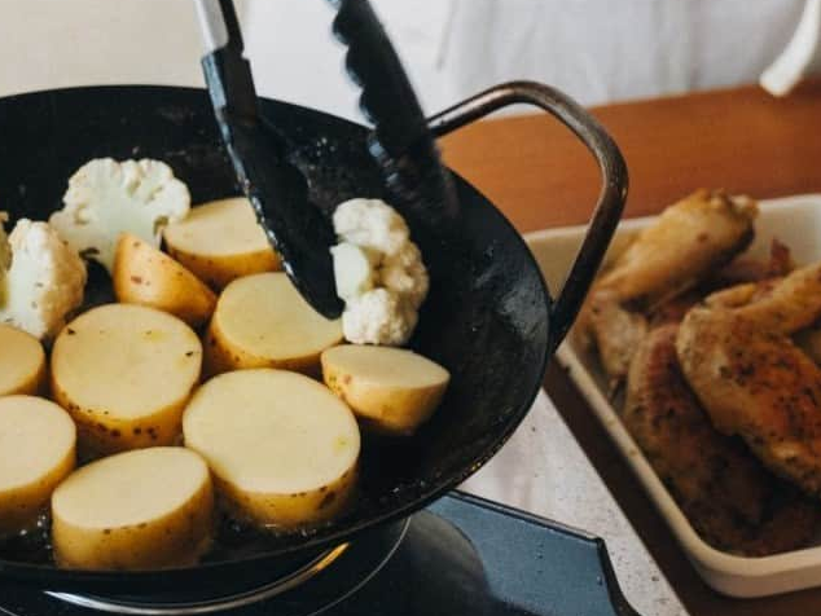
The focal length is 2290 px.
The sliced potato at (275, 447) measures 6 centimeters across.
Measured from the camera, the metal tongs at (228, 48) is 73 centimeters away.
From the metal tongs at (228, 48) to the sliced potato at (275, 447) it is 13 centimeters.
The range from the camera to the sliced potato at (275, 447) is 72 centimeters.
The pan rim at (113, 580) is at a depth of 65 centimeters.
